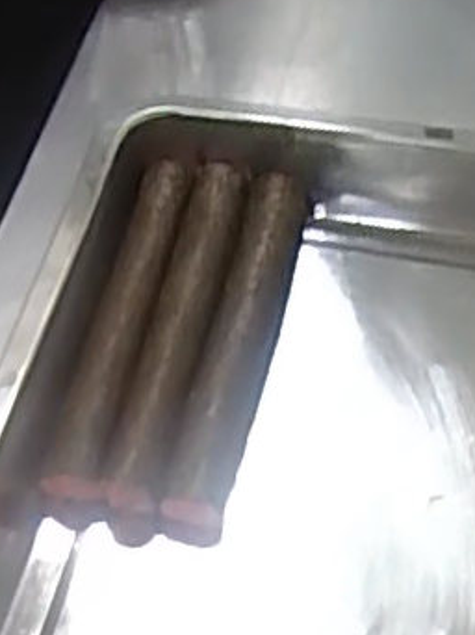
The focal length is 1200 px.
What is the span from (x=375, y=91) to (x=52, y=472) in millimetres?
360

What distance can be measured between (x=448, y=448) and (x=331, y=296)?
0.339ft

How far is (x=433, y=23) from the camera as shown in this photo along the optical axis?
0.776m

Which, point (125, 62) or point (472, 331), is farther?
point (125, 62)

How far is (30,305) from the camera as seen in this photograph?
1.780ft

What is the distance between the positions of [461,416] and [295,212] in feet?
0.443

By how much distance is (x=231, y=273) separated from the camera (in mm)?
575

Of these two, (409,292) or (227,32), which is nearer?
(409,292)

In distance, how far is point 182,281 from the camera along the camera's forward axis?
22.78 inches

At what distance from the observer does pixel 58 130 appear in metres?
0.695

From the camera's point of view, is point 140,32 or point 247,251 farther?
point 140,32

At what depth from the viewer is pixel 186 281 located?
57.9 cm

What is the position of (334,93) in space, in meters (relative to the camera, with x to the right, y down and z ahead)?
(0.058, -0.135, 0.738)

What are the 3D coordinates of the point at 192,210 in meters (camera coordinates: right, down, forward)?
(-0.023, -0.054, 0.607)

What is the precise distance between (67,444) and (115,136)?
0.543 ft

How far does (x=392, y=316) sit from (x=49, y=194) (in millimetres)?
206

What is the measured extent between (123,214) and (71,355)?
0.093 m

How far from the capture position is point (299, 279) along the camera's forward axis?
614mm

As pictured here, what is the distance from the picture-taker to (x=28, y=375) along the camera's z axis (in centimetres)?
51.7

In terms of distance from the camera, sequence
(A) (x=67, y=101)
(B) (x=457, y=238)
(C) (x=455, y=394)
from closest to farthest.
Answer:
(C) (x=455, y=394) → (B) (x=457, y=238) → (A) (x=67, y=101)

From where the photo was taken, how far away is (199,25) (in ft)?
2.374

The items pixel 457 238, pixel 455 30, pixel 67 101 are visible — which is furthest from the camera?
pixel 455 30

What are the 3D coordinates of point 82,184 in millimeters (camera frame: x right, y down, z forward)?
(-76, -65, 589)
